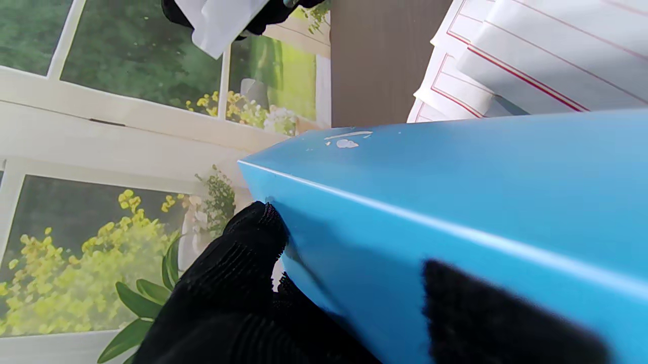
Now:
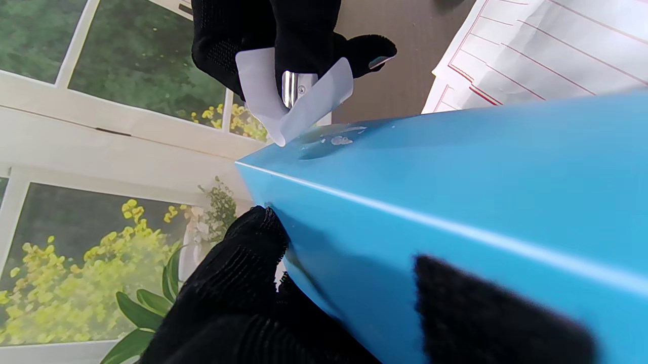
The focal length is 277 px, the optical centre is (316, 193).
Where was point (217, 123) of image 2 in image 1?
[213, 111]
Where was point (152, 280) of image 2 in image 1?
[152, 270]
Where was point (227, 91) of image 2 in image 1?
[221, 78]
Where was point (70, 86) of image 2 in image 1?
[61, 77]
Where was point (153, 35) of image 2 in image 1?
[144, 24]
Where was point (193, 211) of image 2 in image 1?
[191, 200]
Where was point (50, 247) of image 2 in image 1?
[47, 238]
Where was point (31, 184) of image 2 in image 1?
[27, 176]
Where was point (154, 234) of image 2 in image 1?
[152, 224]
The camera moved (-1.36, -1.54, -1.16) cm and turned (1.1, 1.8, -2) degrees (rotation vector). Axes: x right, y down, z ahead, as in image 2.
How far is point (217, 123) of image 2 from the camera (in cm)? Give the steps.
In image 1: (213, 111)
Lens distortion: small
With the camera's turn undone = (213, 111) rotated by (-1.1, -1.8, 2) degrees = (206, 112)
Disparity in x = 206 - 217 = -11 px
Pixels from centre = 206 - 316 = -110 px
Depth = (focal length * move right - pixels from centre * move ahead) / disparity = (277 * (-1.36) - (-110) * (-1.16)) / (-11) = (-376.72 - 127.6) / (-11) = -504.32 / (-11) = 45.8 cm
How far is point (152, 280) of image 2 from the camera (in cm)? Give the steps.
In image 1: (152, 270)
Lens distortion: small
With the camera's turn undone = (152, 270) rotated by (-1.1, -1.8, 2) degrees = (136, 271)
Disparity in x = 136 - 152 = -16 px
Pixels from centre = 136 - 316 = -180 px
Depth = (focal length * move right - pixels from centre * move ahead) / disparity = (277 * (-1.36) - (-180) * (-1.16)) / (-16) = (-376.72 - 208.8) / (-16) = -585.52 / (-16) = 36.6 cm
